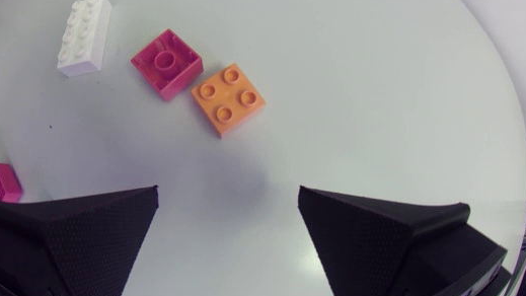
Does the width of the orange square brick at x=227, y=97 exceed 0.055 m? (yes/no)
No.

